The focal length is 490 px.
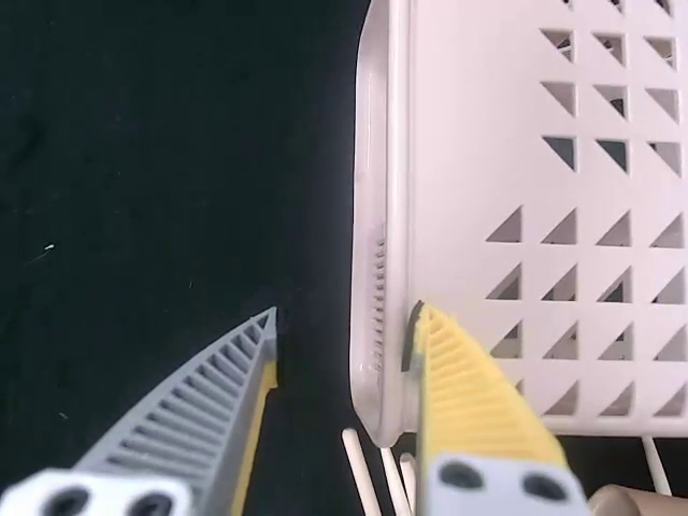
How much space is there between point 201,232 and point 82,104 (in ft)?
0.233

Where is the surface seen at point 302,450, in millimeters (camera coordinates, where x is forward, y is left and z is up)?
(194, 12, -79)

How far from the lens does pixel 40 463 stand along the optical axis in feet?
0.613

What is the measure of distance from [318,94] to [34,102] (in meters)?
0.115

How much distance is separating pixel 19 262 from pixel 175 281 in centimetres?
6.1

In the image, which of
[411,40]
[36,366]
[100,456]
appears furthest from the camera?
[36,366]

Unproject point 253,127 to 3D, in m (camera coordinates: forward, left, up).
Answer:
(0.203, 0.033, 0.052)

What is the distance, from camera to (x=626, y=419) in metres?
0.145

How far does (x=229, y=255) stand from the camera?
198 millimetres

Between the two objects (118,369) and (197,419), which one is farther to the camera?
(118,369)

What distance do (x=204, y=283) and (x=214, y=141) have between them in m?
0.058

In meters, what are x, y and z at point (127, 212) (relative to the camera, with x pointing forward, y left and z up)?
(0.197, 0.082, 0.016)

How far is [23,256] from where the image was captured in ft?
0.636

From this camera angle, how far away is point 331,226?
0.659 ft

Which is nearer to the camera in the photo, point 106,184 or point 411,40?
point 411,40

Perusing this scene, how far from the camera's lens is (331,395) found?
19.7cm

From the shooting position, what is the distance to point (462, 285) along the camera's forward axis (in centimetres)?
13.9

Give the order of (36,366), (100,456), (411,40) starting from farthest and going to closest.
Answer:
(36,366), (411,40), (100,456)

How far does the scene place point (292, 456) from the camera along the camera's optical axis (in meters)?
0.193

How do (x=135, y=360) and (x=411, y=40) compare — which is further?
(x=135, y=360)

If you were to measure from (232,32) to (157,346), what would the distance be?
0.133m

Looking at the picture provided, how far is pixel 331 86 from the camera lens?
0.677ft

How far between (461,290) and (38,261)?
0.533 feet
